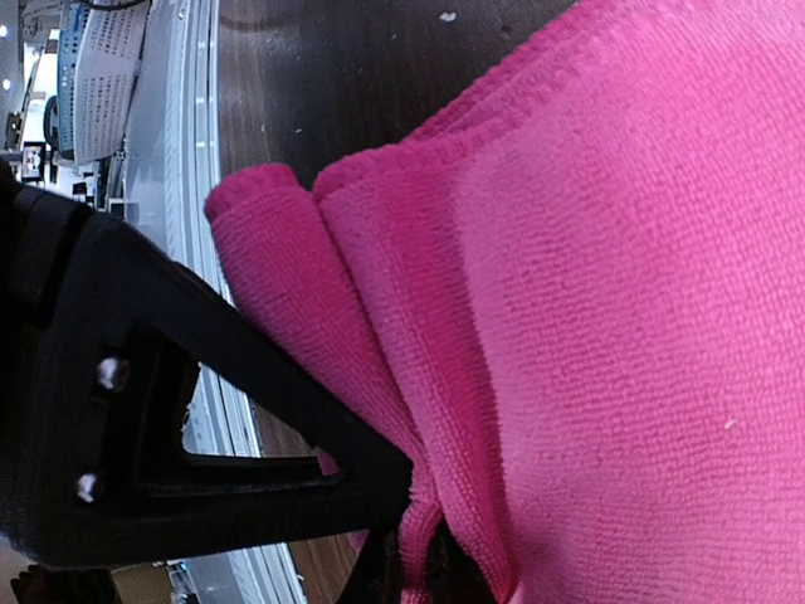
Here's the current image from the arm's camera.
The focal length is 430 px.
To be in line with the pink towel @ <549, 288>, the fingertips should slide 20 millimeters to the right.
